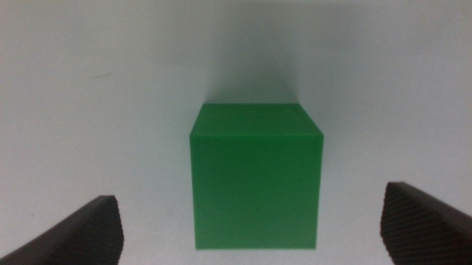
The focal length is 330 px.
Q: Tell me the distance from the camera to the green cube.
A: 5.2 in
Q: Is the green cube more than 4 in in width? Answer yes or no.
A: no
